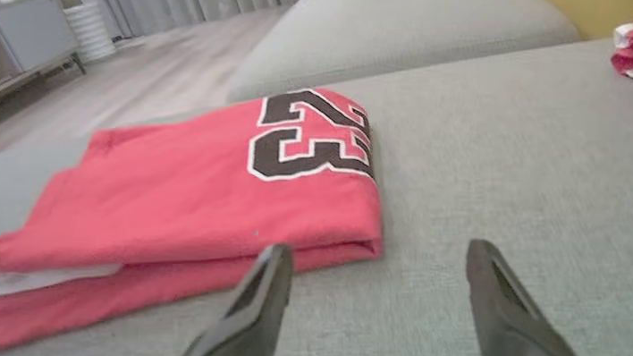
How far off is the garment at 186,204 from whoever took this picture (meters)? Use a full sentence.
From the lens, the garment at 186,204 is about 0.23 m away.
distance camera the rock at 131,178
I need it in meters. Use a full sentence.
I can't spot any rock.
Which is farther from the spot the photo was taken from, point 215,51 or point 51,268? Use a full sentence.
Of the two, point 215,51 and point 51,268, the farther is point 215,51.
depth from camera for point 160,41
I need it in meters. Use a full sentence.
Point 160,41 sits 3.42 m from the camera.
